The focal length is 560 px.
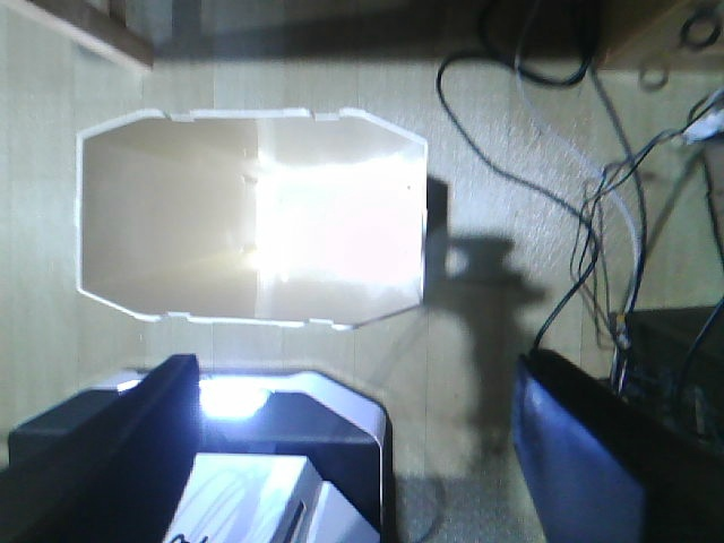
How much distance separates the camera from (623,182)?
2.770 ft

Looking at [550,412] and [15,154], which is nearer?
[550,412]

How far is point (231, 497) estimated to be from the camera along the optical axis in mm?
631

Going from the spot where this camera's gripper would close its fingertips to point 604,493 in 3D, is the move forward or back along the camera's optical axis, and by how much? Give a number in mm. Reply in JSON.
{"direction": "back", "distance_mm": 59}

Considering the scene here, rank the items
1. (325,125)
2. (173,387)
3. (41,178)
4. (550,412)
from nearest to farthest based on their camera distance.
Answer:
(550,412), (173,387), (325,125), (41,178)

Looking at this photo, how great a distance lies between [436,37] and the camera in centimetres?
85.8

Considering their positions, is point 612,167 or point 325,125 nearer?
point 325,125

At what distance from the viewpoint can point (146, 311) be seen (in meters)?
0.560

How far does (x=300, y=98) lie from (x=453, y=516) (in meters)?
0.708

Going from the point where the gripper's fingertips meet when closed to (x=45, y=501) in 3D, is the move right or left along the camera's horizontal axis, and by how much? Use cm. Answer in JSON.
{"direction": "left", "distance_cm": 3.3}

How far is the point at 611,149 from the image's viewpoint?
2.770 ft

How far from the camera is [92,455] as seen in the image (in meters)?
0.067

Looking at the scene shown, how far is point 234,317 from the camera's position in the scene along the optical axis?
60.6cm

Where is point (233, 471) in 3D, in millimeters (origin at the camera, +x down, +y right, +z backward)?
(257, -152, -664)

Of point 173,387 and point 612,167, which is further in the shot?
point 612,167

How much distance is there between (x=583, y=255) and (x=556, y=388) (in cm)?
83.8

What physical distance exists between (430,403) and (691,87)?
610mm

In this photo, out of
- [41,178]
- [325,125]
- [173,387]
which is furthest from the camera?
[41,178]

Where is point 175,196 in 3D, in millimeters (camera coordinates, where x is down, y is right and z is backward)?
(-71, -233, -700)

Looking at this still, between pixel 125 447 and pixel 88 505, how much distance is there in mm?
10

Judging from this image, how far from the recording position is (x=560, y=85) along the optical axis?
33.17 inches

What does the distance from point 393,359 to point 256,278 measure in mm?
253

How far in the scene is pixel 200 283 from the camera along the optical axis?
0.691 meters

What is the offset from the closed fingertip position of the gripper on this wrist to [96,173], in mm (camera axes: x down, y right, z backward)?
(-113, -276, -464)

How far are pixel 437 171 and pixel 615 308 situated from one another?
33.9cm

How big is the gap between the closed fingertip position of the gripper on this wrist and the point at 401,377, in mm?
796

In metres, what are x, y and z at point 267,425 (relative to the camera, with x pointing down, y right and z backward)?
(0.222, -0.123, -0.722)
